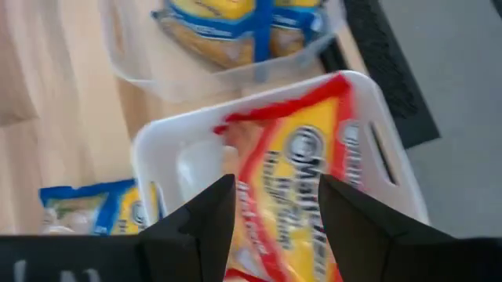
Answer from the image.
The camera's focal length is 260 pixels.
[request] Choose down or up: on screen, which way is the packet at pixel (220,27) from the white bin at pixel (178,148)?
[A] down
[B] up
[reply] [B]
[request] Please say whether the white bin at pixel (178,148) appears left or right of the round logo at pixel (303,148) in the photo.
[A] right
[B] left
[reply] [B]
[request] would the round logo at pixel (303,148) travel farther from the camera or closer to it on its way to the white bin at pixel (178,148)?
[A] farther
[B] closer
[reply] [A]
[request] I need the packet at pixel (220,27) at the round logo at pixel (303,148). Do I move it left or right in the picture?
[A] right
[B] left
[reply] [A]
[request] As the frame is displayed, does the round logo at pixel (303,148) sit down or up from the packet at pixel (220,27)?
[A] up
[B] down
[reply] [B]
